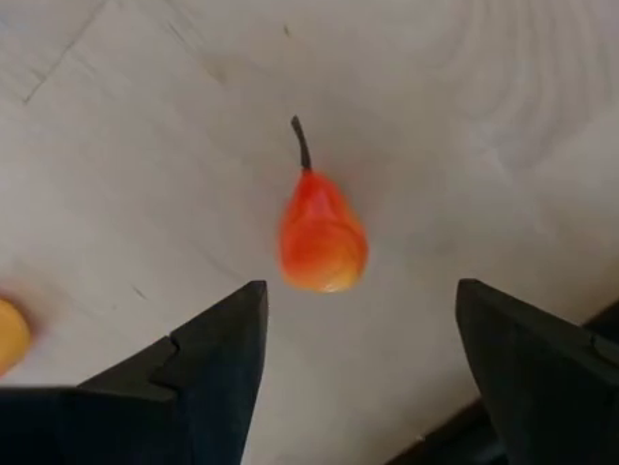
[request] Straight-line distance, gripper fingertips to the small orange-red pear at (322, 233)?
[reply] Looks like 1.1in.
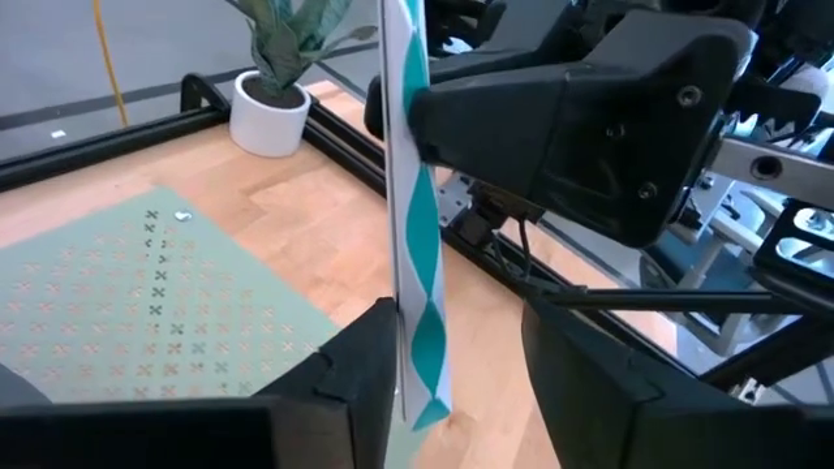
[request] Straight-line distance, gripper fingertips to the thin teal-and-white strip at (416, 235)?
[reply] Looks like 1.0in.
